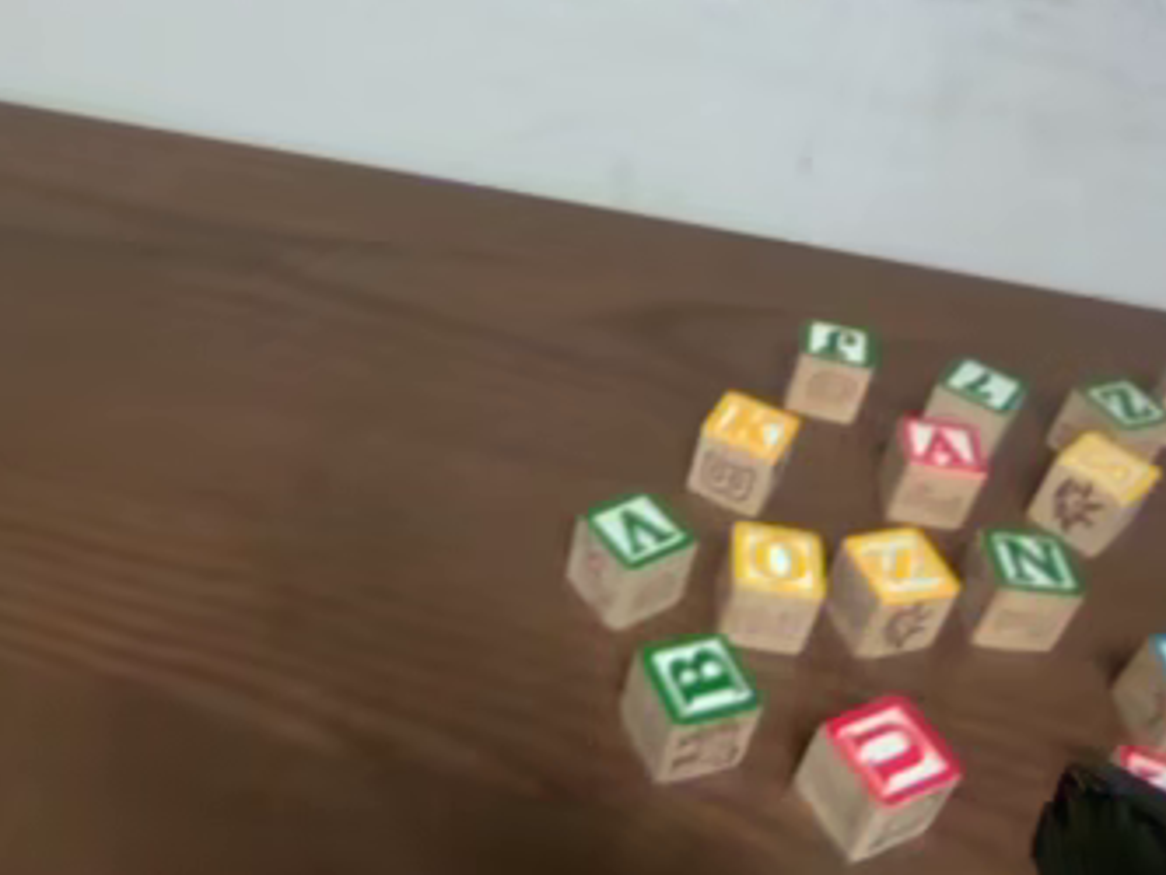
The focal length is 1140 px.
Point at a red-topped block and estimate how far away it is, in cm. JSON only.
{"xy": [880, 764], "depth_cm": 32.0}
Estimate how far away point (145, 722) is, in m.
0.34
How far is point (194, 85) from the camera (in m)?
0.62
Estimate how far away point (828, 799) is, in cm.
33.2
